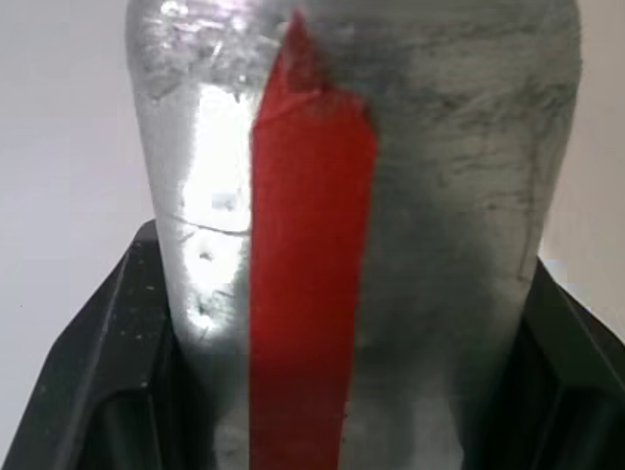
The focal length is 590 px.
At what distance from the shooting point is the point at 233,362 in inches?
2.42

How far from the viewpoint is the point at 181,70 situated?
0.05 metres

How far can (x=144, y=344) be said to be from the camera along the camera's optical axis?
61mm

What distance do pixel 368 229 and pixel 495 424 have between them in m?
0.03

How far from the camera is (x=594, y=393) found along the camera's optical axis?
63mm

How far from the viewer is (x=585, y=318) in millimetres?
72

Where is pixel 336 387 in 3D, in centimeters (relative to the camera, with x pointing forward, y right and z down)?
(6.2, 0.2, 1.6)

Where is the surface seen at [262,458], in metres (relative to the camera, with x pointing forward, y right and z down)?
(0.068, -0.006, 0.025)

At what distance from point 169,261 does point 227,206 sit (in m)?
0.01

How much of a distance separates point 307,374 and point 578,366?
0.03m

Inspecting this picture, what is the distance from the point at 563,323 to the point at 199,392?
0.04 meters

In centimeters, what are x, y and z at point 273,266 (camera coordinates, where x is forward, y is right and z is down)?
(5.6, -0.4, 0.3)

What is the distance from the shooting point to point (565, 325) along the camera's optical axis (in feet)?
0.23

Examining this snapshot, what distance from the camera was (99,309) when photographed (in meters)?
0.07

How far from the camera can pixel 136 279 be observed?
7.0 centimetres

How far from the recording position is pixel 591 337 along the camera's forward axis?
0.226 ft

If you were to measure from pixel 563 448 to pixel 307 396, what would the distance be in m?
0.03

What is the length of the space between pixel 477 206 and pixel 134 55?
3.7 centimetres
